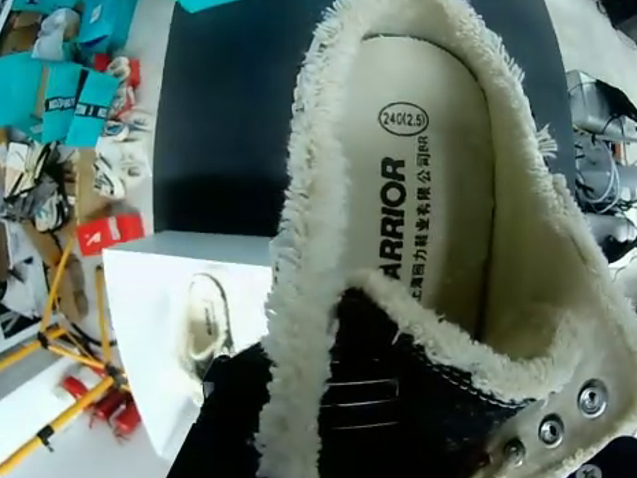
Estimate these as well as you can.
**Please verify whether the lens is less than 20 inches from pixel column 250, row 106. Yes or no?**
yes

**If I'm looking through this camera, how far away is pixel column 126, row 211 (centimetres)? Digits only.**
120

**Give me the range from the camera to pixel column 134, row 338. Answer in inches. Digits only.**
13

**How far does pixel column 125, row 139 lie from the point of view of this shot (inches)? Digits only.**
43

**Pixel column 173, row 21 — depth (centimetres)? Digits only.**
35

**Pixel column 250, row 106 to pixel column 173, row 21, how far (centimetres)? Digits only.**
25

